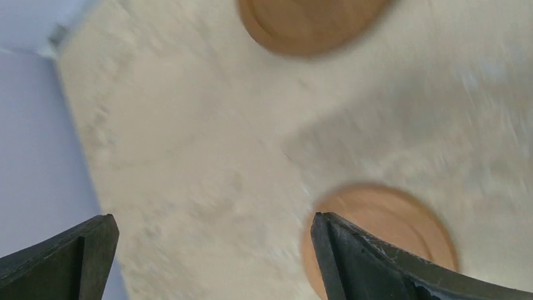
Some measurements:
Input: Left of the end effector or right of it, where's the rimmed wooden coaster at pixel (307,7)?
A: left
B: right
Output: B: right
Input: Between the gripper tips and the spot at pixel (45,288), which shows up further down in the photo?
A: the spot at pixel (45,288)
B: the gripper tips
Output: A: the spot at pixel (45,288)
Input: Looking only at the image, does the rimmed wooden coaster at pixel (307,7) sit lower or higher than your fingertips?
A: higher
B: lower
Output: A: higher
